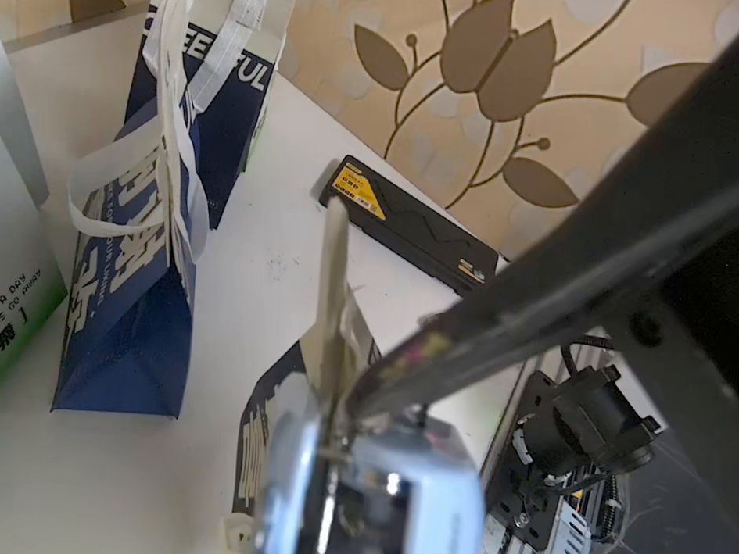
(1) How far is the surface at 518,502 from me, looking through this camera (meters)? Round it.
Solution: I'd say 0.55 m.
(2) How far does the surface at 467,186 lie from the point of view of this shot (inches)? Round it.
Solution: That's 33 in.
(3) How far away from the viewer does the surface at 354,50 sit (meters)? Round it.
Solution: I'd estimate 0.81 m.
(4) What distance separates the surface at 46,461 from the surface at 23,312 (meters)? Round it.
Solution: approx 0.11 m
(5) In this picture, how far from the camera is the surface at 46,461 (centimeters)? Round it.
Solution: 37 cm, roughly.
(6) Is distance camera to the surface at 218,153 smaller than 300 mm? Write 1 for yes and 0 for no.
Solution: 0
